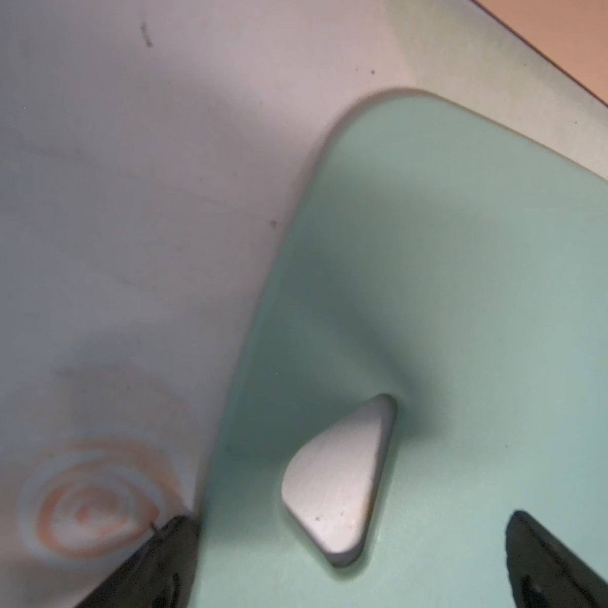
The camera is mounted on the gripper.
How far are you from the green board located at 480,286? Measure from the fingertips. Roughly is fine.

approx 8 centimetres

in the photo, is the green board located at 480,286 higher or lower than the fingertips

higher

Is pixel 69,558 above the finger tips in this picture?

no

